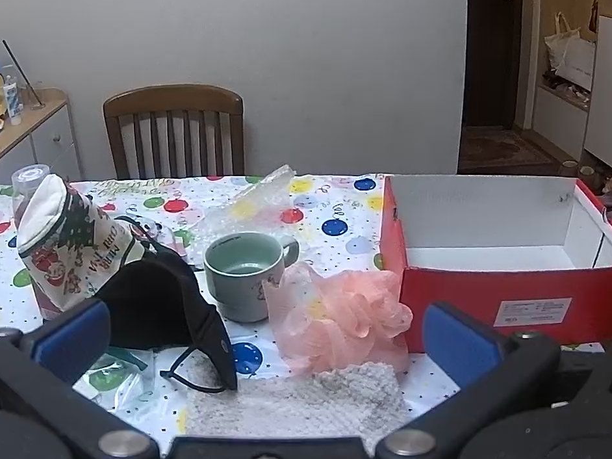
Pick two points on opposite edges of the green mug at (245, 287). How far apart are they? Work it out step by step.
Real span ≈ 10.6 cm
Edge pixels: (239, 321), (256, 232)
Span in pixels = √((256 − 239)² + (321 − 232)²) = 91 px
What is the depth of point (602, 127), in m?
2.190
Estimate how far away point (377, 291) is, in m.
0.415
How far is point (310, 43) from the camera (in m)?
1.417
